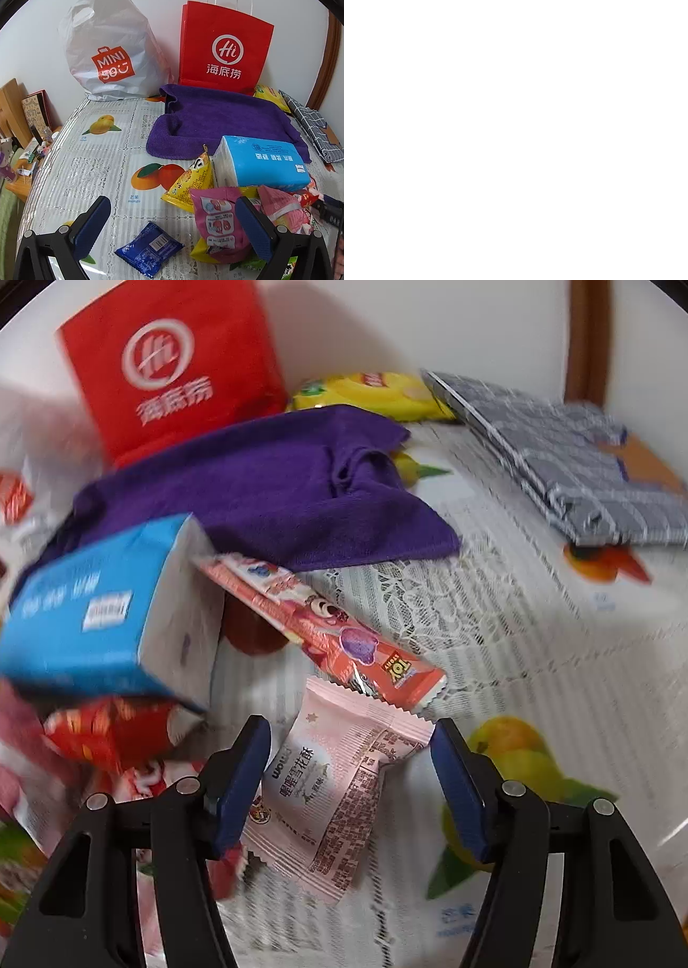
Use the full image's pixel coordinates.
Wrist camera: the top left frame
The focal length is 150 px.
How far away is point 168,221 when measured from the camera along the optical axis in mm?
167

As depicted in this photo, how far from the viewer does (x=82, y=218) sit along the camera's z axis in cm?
6.8

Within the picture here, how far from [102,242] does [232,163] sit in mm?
191

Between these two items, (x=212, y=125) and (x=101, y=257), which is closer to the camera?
(x=101, y=257)

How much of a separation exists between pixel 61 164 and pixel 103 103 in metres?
0.20

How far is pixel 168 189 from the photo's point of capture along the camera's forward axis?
0.20 meters

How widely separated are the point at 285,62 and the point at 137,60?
557 millimetres

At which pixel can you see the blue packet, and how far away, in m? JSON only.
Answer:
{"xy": [149, 249], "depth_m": 0.126}

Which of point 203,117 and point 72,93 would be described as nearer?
point 203,117

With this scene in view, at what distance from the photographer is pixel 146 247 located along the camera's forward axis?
5.00 inches

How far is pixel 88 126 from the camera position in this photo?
0.29 meters

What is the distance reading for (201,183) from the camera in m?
0.17

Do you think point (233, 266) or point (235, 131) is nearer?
point (233, 266)

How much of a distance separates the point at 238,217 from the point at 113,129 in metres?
0.27

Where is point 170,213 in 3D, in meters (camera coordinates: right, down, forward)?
(-0.002, 0.094, 0.175)

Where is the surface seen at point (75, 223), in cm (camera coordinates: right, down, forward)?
(-5.6, 4.6, 6.2)

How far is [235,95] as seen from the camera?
1.238 ft

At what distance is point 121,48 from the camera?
266mm
